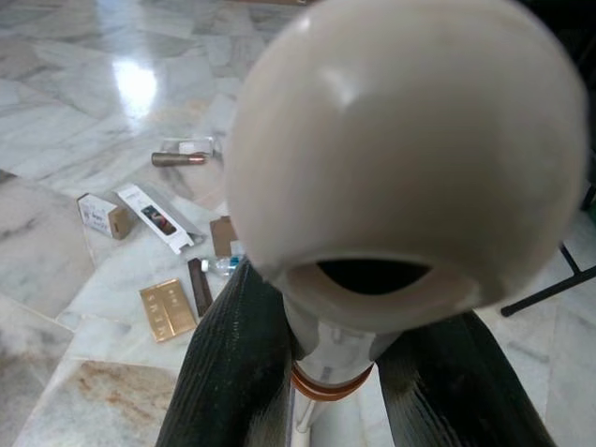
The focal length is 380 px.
**Question:** For point x=66, y=181 and point x=69, y=268, which is farther from the camera?
**Answer:** Point x=66, y=181.

**Question:** How far away does point x=452, y=262 sit from the point where this was shot, in inches? Roughly is fine.
**Answer:** 2 inches.

**Question:** Depth estimate for point x=94, y=372, please. Give it in inches. Roughly is fine.
**Answer:** 29 inches.

**Question:** What is the Euclidean distance between point x=66, y=181 and point x=167, y=240, in inches? Roughly is fine.
**Answer:** 16 inches.

**Question:** How far is point x=123, y=298 away from point x=69, y=268, in inches? Roughly is fine.
**Answer:** 6 inches.

